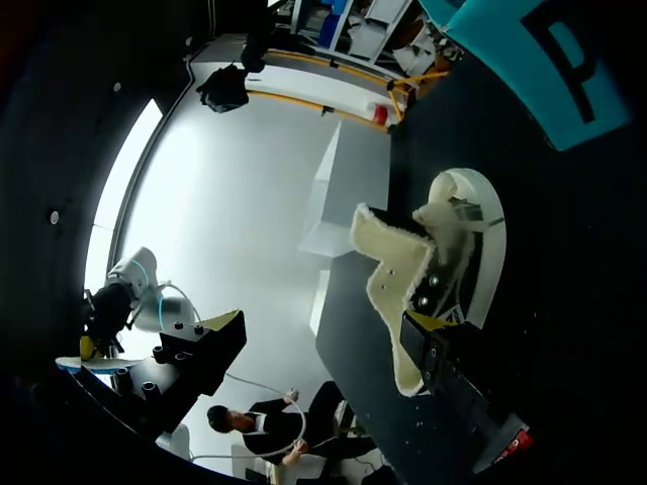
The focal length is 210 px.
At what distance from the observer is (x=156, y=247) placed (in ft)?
4.78

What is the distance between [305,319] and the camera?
165.1 cm

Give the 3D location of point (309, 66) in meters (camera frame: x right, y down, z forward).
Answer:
(-0.133, -1.724, 1.606)

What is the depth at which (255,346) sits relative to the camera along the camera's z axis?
5.030 feet

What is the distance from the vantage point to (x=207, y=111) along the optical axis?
1.68 metres

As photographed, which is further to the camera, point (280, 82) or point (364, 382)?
point (280, 82)

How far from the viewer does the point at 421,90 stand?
1.58 m

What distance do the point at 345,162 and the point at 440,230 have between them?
1.106 ft

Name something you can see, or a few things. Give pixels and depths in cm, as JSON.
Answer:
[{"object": "shoe", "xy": [460, 254], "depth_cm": 15.8}]

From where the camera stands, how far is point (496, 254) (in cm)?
15.2

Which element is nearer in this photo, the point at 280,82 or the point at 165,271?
the point at 165,271

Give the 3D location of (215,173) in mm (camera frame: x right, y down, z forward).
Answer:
(-940, -579, 1637)

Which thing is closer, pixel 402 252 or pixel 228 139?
pixel 402 252

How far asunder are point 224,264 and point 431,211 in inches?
65.93

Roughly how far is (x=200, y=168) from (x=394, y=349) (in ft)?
6.51

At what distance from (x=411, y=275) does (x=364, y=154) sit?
0.35 meters

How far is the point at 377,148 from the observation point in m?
0.49

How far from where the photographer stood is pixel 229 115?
5.634ft
